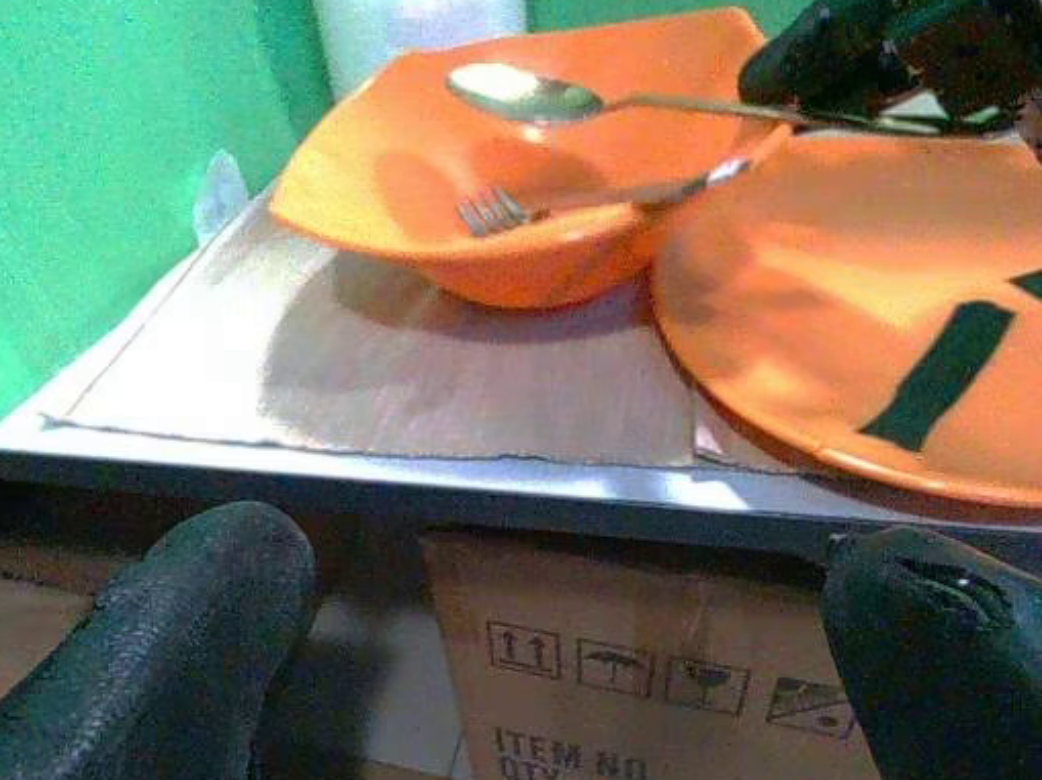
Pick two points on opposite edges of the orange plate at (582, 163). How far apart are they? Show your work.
Real size ≈ 17.5 cm
Edge pixels: (273, 211), (787, 132)
Size in the image = √((787 − 273)² + (211 − 132)²) = 520 px
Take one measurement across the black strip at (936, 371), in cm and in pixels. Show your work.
Real size ≈ 1.7 cm
Edge pixels: (921, 359), (963, 392)
Size in the image = √((963 − 921)² + (392 − 359)²) = 53 px
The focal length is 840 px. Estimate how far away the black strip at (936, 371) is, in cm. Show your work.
Depth = focal length × real size ÷ size in the image = 840 × 1.7 ÷ 53 = 26.9 cm
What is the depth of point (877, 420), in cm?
25.9
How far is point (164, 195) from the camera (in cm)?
37.8
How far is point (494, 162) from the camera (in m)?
0.385
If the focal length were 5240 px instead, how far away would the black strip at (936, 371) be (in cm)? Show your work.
Depth = focal length × real size ÷ size in the image = 5240 × 1.7 ÷ 53 = 168.1 cm
